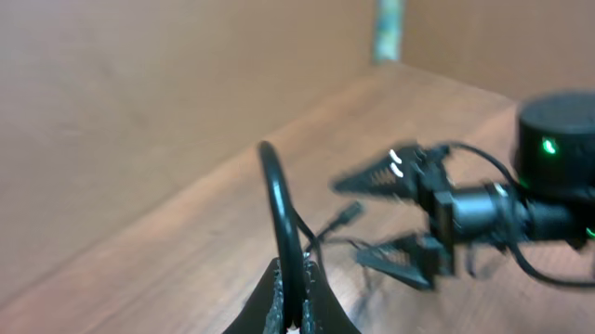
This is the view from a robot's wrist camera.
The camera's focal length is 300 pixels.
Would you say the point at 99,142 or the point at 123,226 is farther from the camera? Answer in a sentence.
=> It would be the point at 123,226.
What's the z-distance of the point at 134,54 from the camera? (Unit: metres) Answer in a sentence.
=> I'd say 0.485 meters.
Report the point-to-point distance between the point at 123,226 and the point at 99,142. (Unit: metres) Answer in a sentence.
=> The distance is about 0.191 meters.
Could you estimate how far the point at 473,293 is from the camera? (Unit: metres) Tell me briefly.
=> Estimated at 0.445 meters.
